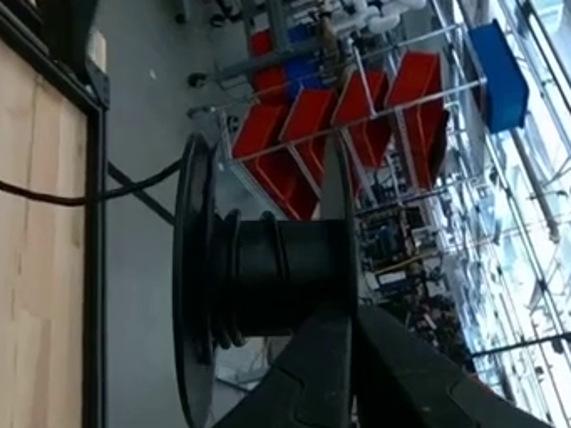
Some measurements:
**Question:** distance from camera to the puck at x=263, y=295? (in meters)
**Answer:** approximately 0.121 m

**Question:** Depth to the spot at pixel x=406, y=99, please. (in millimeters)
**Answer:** approximately 3085 mm

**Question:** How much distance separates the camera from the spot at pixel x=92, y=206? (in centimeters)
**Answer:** approximately 70.0 cm

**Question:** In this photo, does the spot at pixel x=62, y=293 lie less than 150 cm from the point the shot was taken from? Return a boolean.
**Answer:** true

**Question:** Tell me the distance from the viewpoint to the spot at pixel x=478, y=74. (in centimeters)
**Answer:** approximately 306.0 cm

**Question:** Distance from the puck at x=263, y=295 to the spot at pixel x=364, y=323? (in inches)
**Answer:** approximately 1.4 in

